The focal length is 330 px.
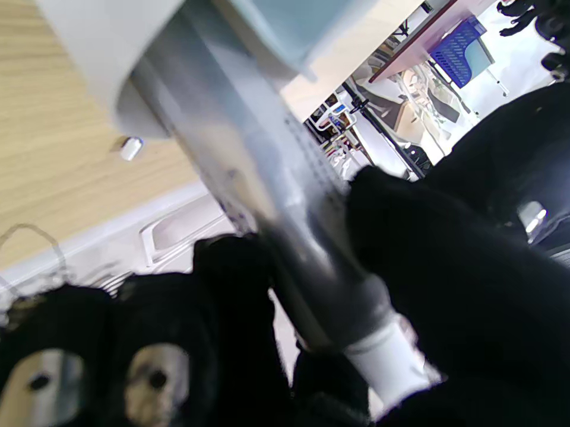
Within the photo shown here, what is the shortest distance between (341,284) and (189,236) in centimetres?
57.0

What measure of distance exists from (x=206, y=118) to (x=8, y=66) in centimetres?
15.5

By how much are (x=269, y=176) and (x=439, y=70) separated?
2532mm

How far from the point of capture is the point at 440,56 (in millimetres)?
2120

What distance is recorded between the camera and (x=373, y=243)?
7.7 centimetres

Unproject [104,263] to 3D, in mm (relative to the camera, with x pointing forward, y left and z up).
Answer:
(490, 290, -80)

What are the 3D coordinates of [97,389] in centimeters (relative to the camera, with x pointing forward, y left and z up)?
(5.7, 3.6, -3.4)

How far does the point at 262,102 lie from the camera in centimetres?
9.9

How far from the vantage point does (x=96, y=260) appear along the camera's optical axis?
481 millimetres

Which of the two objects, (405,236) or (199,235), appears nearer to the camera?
(405,236)

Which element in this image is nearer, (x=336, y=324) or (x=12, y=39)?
(x=336, y=324)

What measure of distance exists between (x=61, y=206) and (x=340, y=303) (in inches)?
14.50

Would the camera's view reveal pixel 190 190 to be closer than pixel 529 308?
No

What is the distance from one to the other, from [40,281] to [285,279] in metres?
0.469

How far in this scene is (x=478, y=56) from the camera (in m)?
2.092

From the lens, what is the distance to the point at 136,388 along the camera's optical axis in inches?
2.21

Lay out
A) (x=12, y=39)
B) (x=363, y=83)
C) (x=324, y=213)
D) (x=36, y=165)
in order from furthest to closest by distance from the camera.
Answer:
(x=363, y=83) → (x=36, y=165) → (x=12, y=39) → (x=324, y=213)

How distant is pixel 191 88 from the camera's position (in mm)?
95

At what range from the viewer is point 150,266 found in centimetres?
54.6

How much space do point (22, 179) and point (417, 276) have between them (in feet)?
1.025

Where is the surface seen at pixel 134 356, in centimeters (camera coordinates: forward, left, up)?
(5.9, 2.9, -2.8)

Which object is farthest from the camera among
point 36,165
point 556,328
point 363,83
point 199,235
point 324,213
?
point 363,83

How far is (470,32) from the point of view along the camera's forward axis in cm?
202.6
